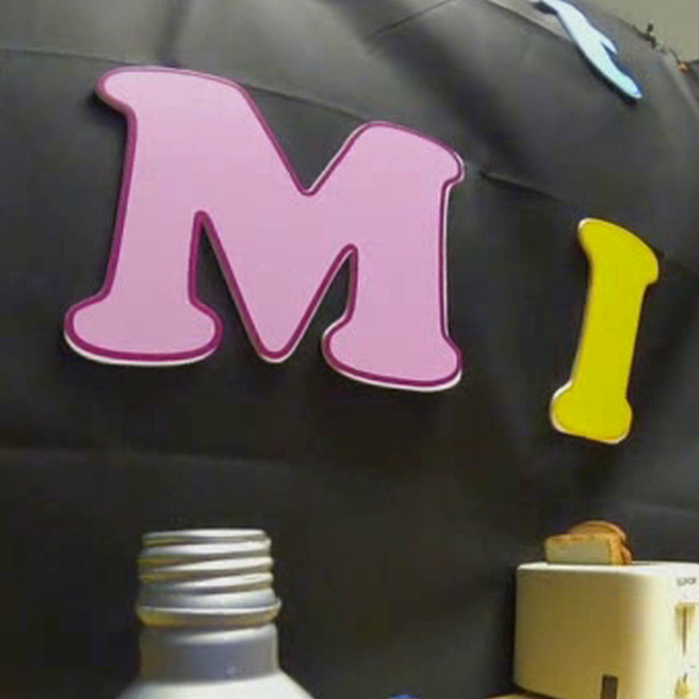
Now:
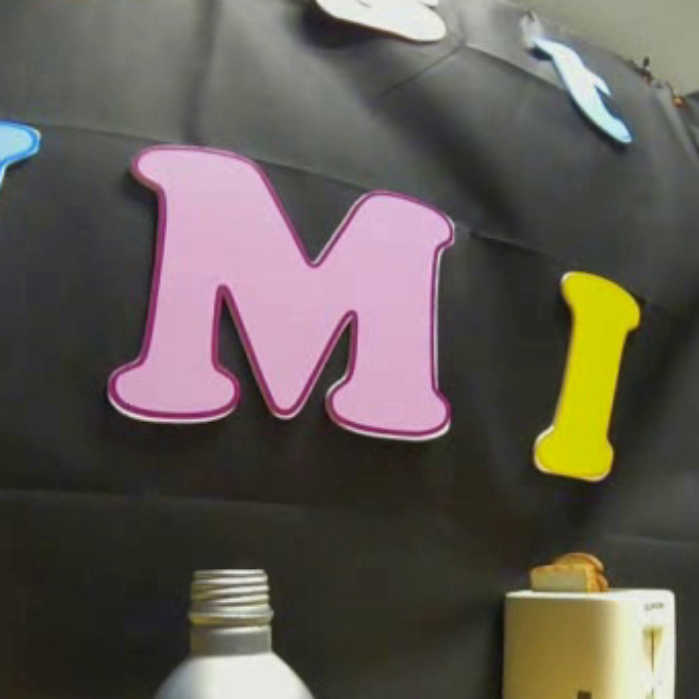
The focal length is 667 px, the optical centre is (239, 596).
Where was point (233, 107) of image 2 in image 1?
[216, 35]
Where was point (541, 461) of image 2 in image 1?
[558, 420]
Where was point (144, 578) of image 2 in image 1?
[113, 550]
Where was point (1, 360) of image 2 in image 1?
out of view
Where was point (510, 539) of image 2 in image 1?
[522, 506]
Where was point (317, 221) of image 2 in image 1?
[310, 148]
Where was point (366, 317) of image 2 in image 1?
[367, 252]
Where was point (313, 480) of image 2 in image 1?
[306, 434]
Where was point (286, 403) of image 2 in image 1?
[276, 345]
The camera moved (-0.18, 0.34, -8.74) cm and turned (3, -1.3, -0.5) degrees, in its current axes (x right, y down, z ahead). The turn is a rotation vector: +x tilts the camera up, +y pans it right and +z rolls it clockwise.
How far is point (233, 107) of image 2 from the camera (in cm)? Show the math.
Match in image 1: (216, 35)
Lens distortion: too large to triangulate
Depth by eye: about 50.6 cm
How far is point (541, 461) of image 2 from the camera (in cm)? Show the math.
Match in image 1: (558, 420)
Lens distortion: too large to triangulate
Depth by eye: about 73.7 cm
